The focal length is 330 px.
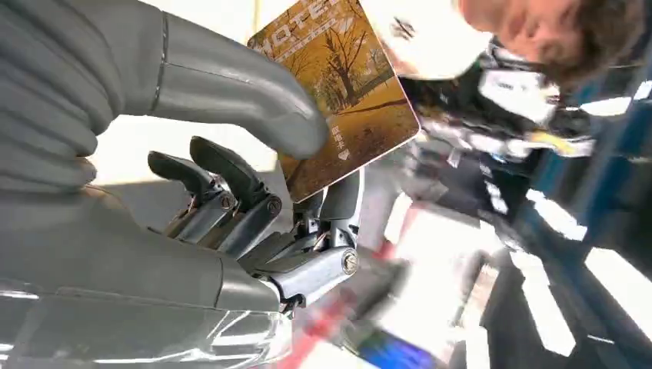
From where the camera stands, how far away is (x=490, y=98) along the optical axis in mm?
1876

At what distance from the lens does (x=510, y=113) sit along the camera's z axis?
184.7 cm

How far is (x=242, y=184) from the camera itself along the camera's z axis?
15.5 cm

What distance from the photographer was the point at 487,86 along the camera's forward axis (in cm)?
188.7

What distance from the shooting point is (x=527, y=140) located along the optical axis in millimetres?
1833

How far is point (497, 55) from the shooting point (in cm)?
203.2
